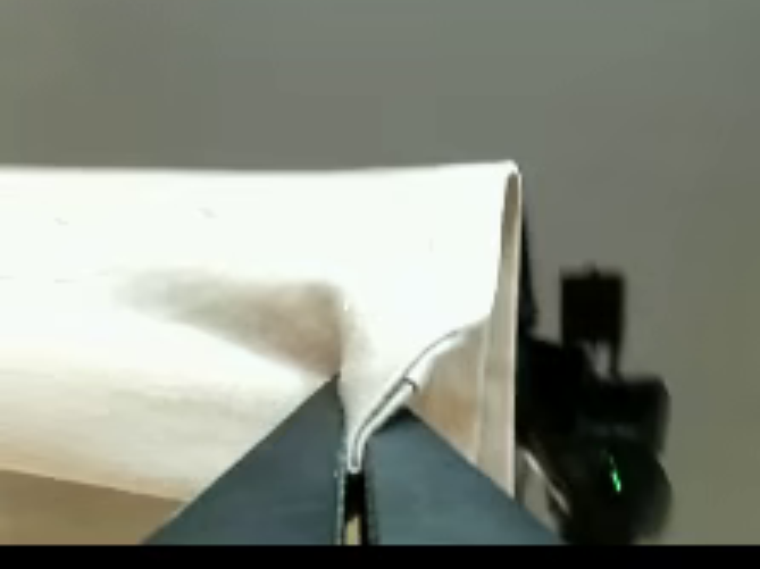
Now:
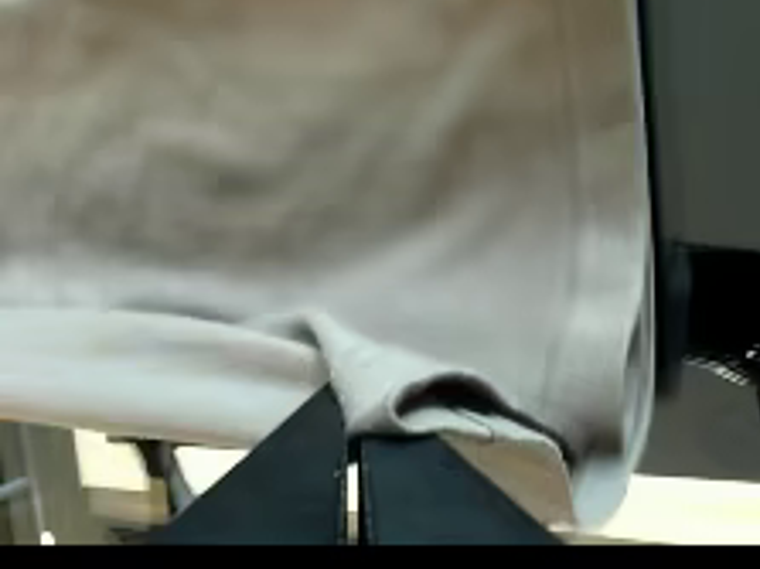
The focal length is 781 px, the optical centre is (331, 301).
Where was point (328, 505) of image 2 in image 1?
on the gripper
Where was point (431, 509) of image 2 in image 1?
on the gripper
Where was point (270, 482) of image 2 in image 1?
on the gripper
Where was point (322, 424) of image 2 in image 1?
on the gripper
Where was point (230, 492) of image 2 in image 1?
on the gripper
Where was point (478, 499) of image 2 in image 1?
on the gripper
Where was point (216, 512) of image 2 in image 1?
on the gripper
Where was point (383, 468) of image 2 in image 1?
on the gripper
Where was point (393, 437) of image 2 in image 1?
on the gripper
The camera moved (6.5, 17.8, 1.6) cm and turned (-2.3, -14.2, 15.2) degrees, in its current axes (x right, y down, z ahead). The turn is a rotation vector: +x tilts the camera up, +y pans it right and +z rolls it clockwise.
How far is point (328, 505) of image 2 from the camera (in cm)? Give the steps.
Match in image 1: it moves with the camera, so can't triangulate
Depth ~ 11.2 cm
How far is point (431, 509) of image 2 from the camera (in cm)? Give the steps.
Match in image 1: it moves with the camera, so can't triangulate
Depth ~ 10.7 cm
